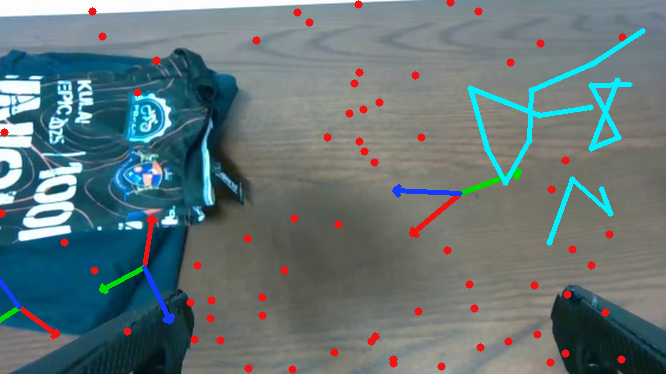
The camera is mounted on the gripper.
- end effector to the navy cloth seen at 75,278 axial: 6.2 inches
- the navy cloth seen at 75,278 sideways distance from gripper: Left 9.1 inches
